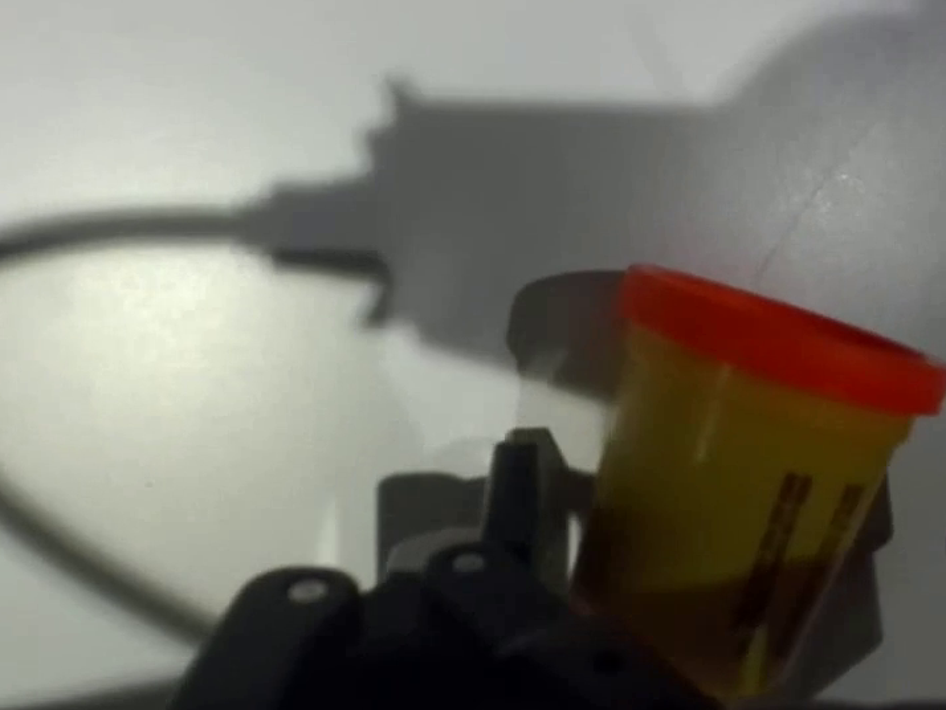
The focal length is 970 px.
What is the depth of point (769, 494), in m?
0.131
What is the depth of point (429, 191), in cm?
16.8
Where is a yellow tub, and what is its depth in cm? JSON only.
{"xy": [739, 456], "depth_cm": 13.0}
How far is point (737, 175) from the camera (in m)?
0.176
